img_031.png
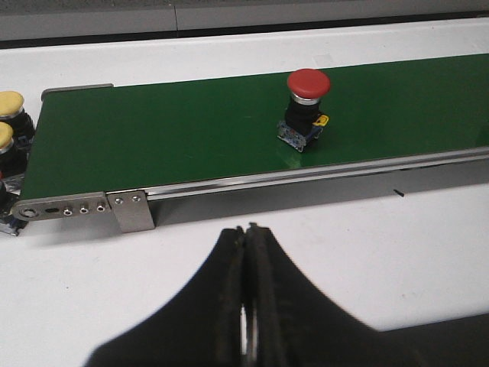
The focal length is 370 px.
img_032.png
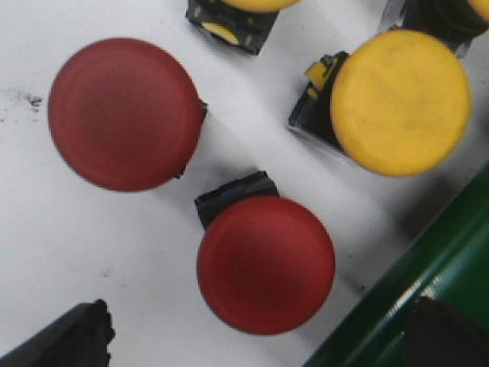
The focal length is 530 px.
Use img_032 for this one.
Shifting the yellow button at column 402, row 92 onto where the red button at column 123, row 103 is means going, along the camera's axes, 0.07m left, 0.00m down and 0.01m back.
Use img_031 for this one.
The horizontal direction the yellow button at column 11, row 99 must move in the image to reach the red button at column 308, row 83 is right.
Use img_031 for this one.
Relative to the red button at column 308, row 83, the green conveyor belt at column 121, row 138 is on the left in the image.
